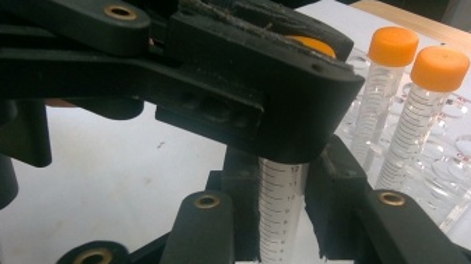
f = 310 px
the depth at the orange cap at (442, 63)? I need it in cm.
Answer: The depth is 12 cm.
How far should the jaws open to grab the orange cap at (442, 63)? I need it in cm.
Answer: I'd estimate 2 cm.
